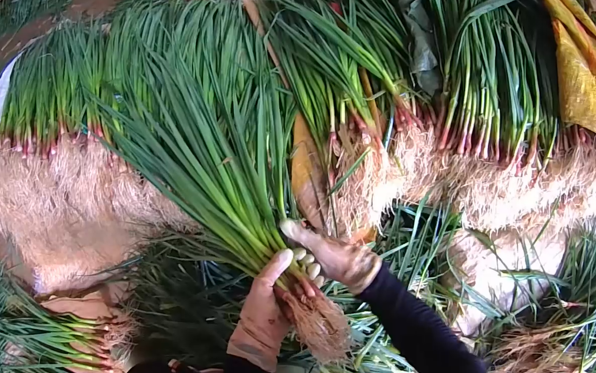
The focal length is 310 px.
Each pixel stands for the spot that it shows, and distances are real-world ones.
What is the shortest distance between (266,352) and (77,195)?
51.2 cm

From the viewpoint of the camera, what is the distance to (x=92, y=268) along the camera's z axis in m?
0.732

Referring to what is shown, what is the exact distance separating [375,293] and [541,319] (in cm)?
52.8

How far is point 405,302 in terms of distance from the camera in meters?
0.366

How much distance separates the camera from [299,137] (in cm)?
61.0

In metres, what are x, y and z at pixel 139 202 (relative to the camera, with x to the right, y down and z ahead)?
(-0.301, 0.024, 0.532)

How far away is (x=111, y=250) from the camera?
2.340 feet

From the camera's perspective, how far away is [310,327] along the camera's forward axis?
0.342m

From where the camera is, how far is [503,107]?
44.0cm

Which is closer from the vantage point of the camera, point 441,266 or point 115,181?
point 115,181

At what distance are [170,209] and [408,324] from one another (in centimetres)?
44.4

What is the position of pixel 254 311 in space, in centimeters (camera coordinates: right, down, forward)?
(-5.6, 15.3, 35.7)

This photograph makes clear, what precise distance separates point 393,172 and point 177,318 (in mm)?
540

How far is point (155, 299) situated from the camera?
662 mm

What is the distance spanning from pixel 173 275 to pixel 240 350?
1.186 ft

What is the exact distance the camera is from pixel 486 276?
1.905ft

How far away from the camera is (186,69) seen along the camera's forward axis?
0.561m

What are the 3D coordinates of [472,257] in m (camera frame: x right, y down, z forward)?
(0.380, 0.148, 0.587)

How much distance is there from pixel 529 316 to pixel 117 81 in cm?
108.9
